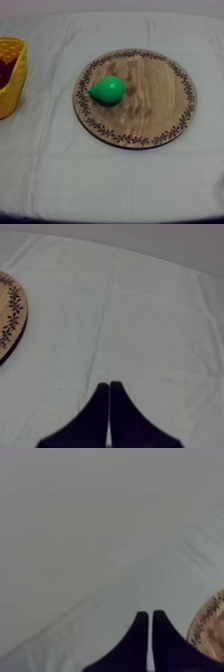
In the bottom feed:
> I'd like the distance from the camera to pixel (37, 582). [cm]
Estimated at 57.8 cm.
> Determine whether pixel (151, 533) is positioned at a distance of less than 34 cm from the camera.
nope
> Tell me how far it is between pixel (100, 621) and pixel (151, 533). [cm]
The distance is about 30.0 cm.
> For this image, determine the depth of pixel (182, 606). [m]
Estimated at 0.578 m.
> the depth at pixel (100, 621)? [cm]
It's about 64.0 cm away.
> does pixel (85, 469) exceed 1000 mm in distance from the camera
nope
